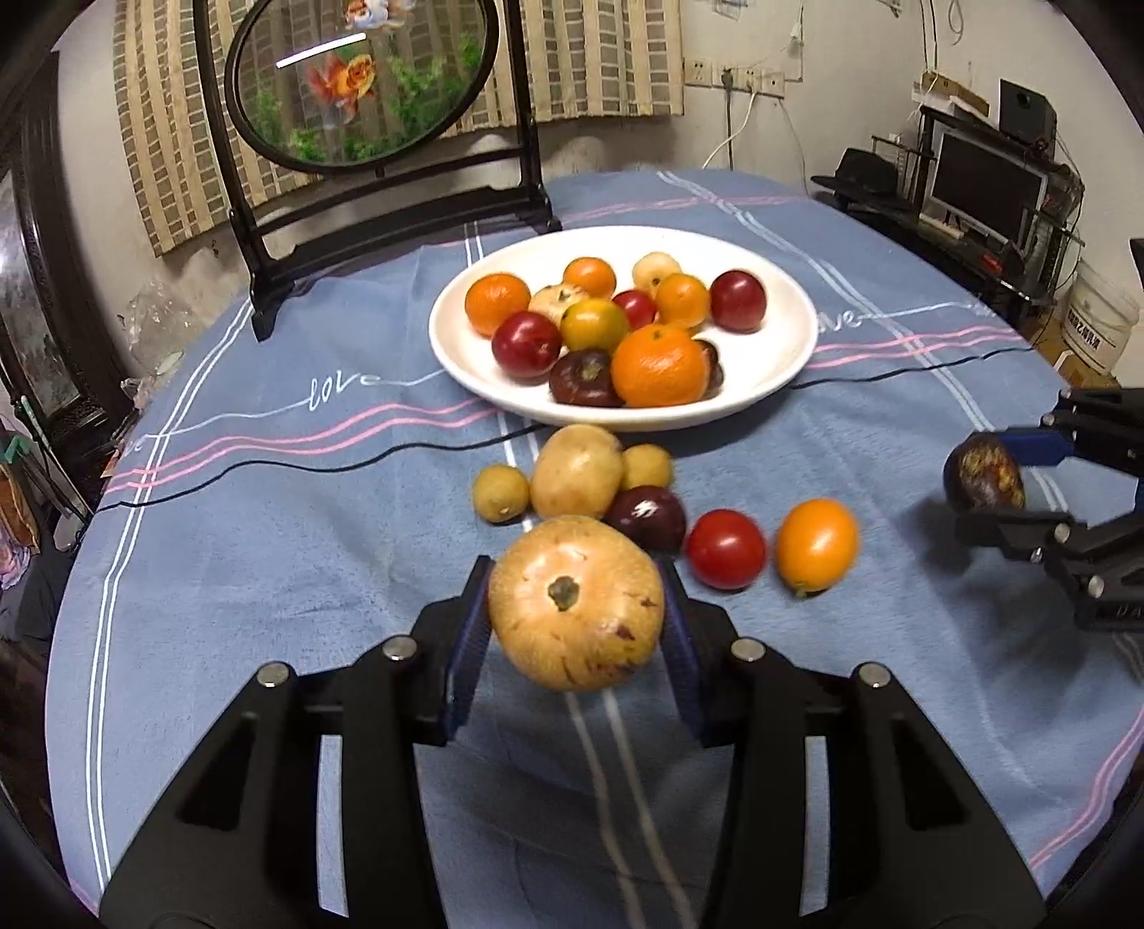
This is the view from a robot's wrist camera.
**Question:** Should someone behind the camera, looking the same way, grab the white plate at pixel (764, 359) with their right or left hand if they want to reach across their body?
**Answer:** left

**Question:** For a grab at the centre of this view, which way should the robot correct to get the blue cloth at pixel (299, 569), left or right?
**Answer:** left

